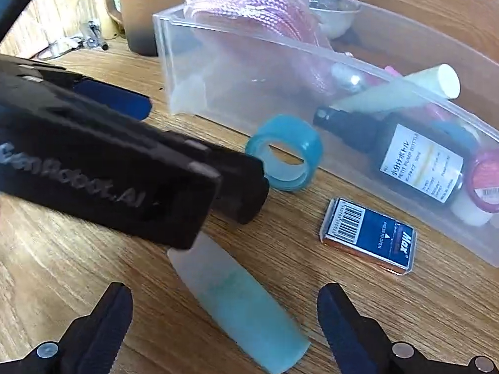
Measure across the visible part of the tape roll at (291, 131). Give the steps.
Actual size ≈ 3.7 cm
Edge pixels: (266, 122), (310, 181)
Size in the image = √((310 − 266)² + (181 − 122)²) = 74 px
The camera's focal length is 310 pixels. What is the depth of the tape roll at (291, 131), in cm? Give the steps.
Depth = focal length × actual size / size in the image = 310 × 3.7 / 74 = 15.5 cm
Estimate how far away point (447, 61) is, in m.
0.185
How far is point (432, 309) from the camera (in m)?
0.119
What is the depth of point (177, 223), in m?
0.069
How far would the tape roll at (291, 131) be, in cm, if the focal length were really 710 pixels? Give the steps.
Depth = focal length × actual size / size in the image = 710 × 3.7 / 74 = 35.5 cm
